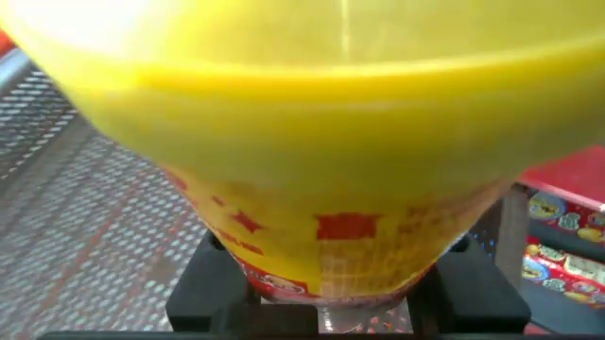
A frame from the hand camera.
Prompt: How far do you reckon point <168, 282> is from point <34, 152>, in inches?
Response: Approximately 9.9 in

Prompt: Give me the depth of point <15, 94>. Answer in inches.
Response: Approximately 13.9 in

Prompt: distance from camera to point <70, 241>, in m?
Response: Approximately 0.321 m

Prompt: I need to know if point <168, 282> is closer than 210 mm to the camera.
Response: No

